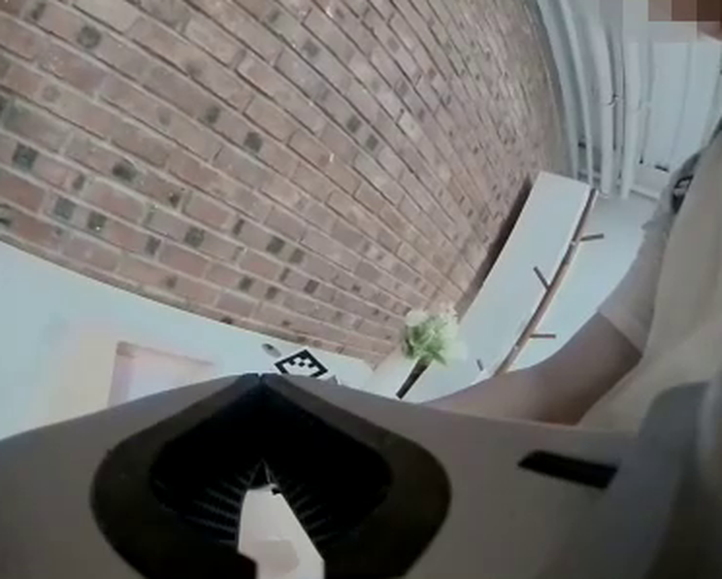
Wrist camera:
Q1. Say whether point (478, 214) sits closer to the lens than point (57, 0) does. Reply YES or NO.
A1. NO

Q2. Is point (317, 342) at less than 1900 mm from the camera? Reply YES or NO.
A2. YES

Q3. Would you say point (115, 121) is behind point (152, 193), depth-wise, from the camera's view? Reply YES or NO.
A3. NO

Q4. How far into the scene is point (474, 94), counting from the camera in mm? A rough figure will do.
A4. 924 mm

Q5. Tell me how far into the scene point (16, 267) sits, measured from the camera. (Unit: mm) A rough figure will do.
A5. 266 mm

